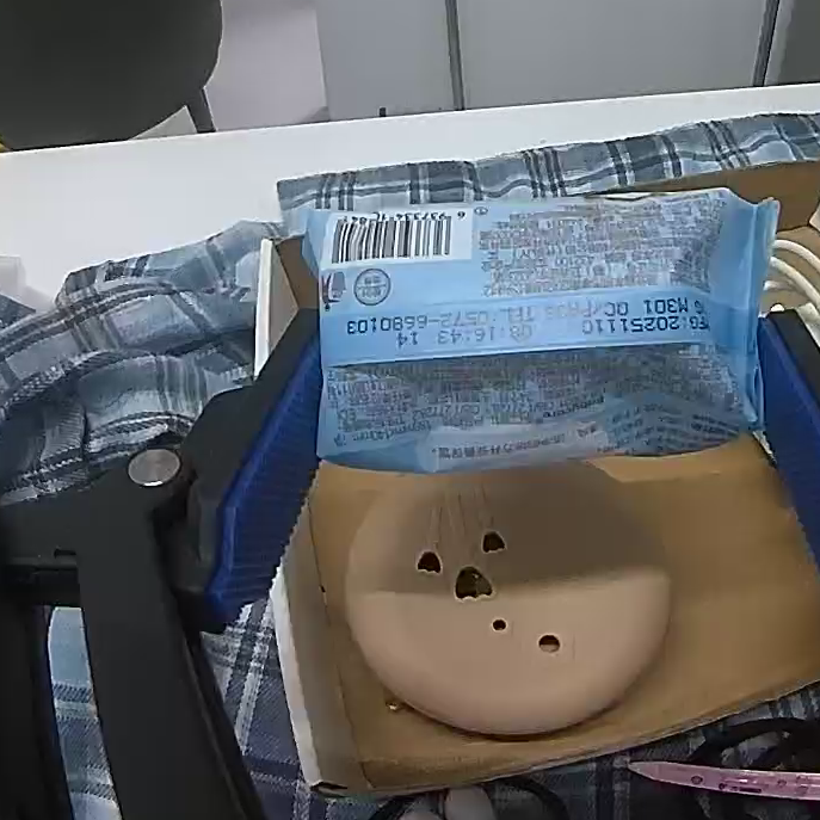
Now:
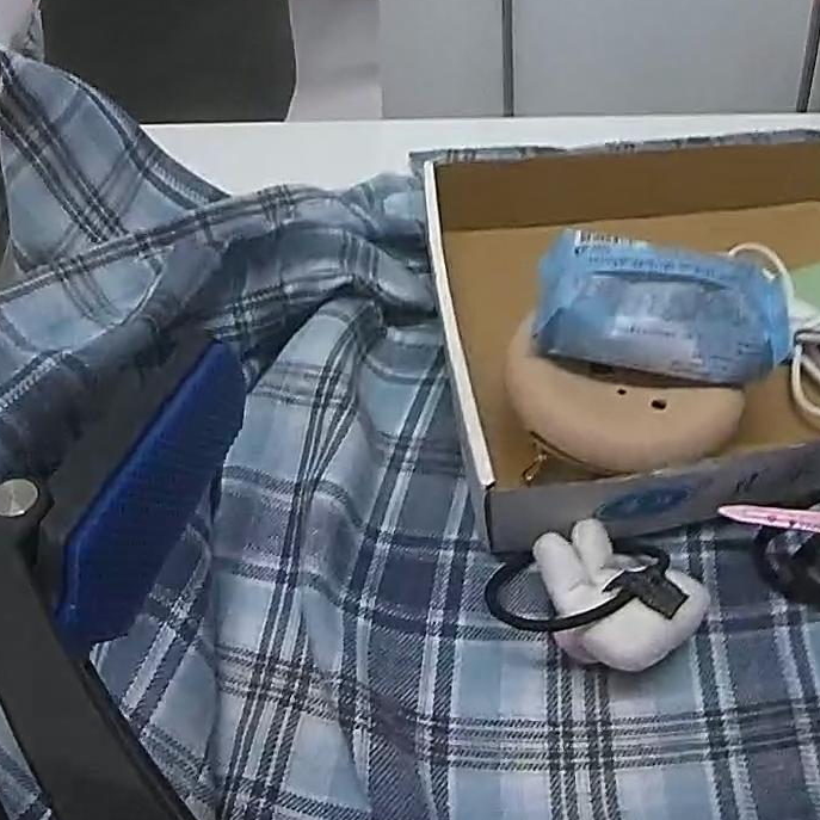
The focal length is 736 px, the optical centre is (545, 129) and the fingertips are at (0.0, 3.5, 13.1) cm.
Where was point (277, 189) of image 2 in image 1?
[83, 291]
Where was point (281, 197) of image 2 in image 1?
[87, 305]
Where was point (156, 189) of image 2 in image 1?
out of view
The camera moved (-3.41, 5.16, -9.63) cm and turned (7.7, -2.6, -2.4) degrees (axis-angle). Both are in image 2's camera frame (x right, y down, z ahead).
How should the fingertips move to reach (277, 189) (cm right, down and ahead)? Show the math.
Same point in image 1: (83, 291)
Lens distortion: too large to triangulate
Depth by eye ≈ 30.1 cm
Right of the camera ≈ -11.5 cm
Down from the camera ≈ 2.6 cm
Offset = (right, down, depth) - fingertips = (-11.5, 2.6, 30.1) - (0.0, 3.5, 13.1) = (-11.5, -0.9, 17.0) cm
Would closing now pinch that exact spot? no
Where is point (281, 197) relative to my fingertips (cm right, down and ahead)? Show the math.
Same point in image 1: (87, 305)
Lens distortion: too large to triangulate
Depth by eye ≈ 30.0 cm
Right of the camera ≈ -11.3 cm
Down from the camera ≈ 2.9 cm
Offset = (right, down, depth) - fingertips = (-11.3, 2.9, 30.0) - (0.0, 3.5, 13.1) = (-11.3, -0.6, 16.9) cm
Would closing now pinch that exact spot? no
